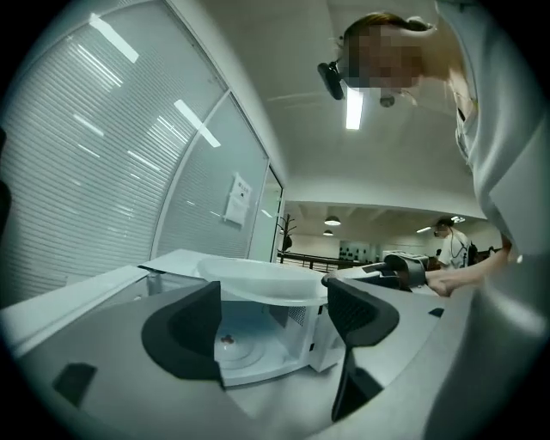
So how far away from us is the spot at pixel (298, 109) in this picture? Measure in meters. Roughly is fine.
1.94
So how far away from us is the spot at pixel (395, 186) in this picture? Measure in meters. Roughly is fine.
2.03
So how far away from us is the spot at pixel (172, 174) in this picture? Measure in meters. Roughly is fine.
0.63
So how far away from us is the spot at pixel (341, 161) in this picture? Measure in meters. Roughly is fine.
2.53
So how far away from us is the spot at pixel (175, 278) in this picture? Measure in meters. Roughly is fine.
0.14
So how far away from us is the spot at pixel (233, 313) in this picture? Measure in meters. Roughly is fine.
0.37
